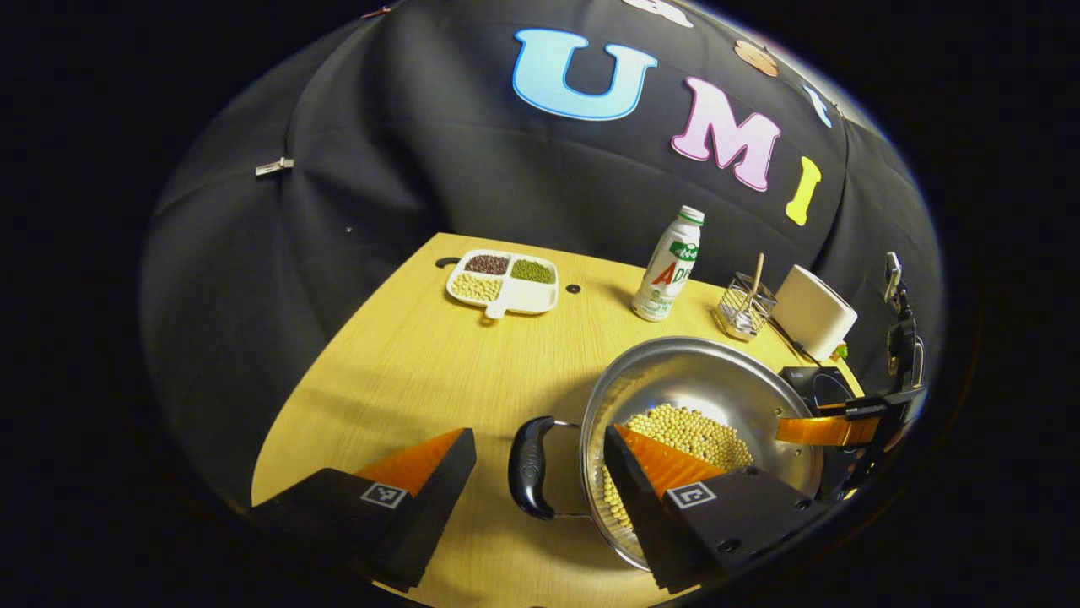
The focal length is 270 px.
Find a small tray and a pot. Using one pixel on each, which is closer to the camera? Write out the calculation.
Small tray: pixel (526, 296), depth ~ 37.1 cm
Pot: pixel (692, 372), depth ~ 25.2 cm
Comparison: 25.2 < 37.1
Closer: pot
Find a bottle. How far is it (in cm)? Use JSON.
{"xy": [669, 267], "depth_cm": 35.3}
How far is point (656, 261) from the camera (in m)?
0.37
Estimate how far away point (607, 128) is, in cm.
45.2
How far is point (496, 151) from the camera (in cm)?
46.6
